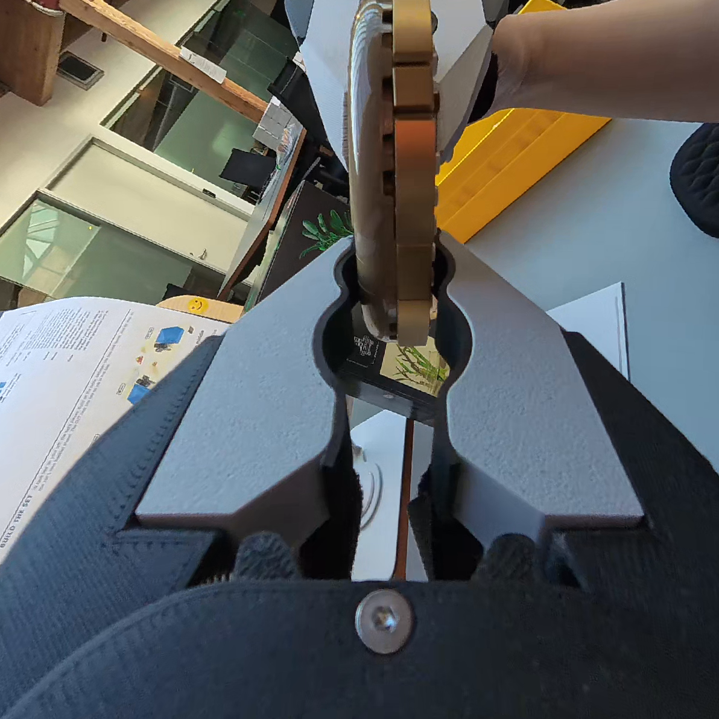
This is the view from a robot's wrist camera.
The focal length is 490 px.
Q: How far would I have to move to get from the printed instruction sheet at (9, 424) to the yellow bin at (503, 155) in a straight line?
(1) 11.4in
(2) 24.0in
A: 2
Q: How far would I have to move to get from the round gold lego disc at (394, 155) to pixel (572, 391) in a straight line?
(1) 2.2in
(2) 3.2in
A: 1
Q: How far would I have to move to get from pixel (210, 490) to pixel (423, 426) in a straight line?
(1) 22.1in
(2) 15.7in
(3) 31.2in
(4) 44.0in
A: 1
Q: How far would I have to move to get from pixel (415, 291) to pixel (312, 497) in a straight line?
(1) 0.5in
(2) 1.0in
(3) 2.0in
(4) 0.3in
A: 3
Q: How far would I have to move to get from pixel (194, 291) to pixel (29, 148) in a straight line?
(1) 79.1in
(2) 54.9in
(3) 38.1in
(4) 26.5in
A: 1
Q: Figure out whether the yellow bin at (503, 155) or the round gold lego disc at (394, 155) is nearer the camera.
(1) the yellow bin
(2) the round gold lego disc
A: 2
